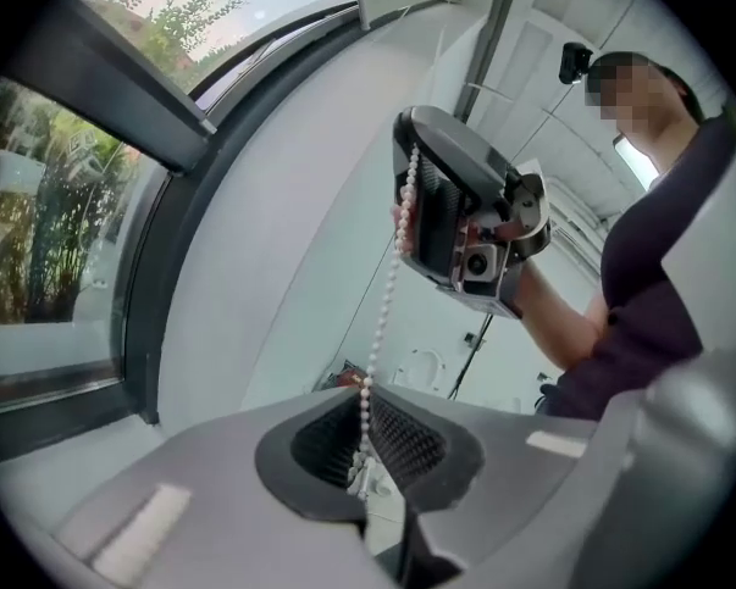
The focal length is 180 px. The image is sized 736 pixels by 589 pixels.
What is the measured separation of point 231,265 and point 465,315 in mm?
1880

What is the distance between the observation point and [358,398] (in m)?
0.095

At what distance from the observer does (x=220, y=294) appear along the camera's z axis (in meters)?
0.234

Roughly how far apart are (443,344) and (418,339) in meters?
0.261

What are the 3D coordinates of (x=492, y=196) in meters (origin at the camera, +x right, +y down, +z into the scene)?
(0.089, -0.070, 0.109)

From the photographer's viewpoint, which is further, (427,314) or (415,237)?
(427,314)

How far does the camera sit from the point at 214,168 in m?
0.217

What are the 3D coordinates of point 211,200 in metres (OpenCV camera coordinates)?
(-0.273, -0.167, 0.244)

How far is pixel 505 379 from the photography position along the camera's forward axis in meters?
1.637

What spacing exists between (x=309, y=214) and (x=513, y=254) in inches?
9.02

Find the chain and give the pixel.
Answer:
(403, 229)

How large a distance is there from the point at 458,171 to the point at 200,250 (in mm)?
368

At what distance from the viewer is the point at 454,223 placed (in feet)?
0.497

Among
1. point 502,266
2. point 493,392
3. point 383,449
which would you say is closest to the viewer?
point 383,449

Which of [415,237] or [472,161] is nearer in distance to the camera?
[472,161]

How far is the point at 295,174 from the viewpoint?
0.227 meters

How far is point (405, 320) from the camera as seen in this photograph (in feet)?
5.544

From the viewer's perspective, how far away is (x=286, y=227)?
0.226 metres
